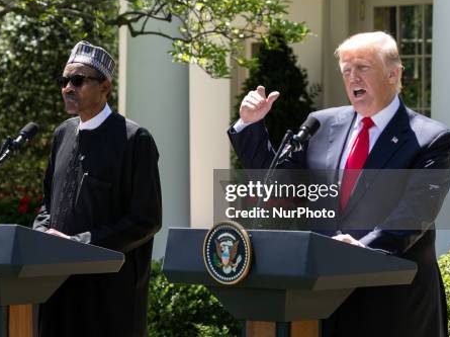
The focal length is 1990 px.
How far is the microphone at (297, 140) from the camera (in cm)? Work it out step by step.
Edges: (278, 156), (319, 121)
True span across the view ~ 18.5 cm
Apparent span = sqrt((319 - 278)**2 + (156 - 121)**2) = 54 px
Depth = focal length * true span / apparent span = 1990 * 18.5 / 54 = 681.8 cm
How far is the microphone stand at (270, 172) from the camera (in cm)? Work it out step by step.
Edges: (289, 129), (253, 226)
True span across the view ~ 35.8 cm
Apparent span = sqrt((289 - 253)**2 + (226 - 129)**2) = 103 px
Depth = focal length * true span / apparent span = 1990 * 35.8 / 103 = 691.7 cm
